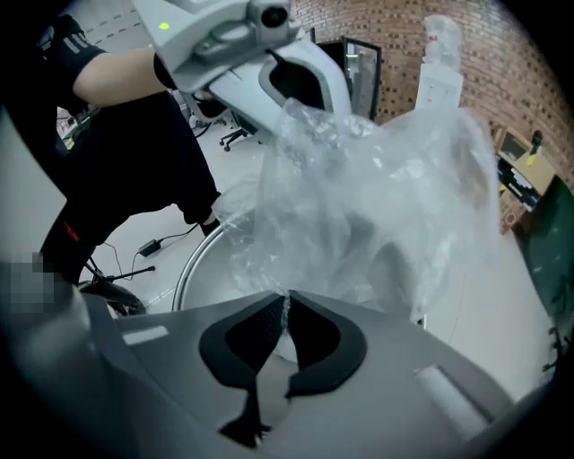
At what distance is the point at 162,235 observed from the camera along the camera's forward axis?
1.865 feet

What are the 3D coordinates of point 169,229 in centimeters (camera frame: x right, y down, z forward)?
(-63.8, 3.0, 59.2)

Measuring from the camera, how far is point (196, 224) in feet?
1.959

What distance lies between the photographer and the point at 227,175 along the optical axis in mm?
907

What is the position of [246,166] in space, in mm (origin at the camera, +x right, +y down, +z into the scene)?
(-317, -447, 968)

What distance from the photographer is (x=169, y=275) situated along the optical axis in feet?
1.402

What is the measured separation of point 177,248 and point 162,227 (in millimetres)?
248

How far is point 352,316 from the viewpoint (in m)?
0.064

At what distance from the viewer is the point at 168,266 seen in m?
0.454

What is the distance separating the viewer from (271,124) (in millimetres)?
68

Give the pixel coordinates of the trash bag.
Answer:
(378,194)

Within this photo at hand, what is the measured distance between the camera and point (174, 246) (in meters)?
0.522

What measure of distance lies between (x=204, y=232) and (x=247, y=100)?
53.7 cm
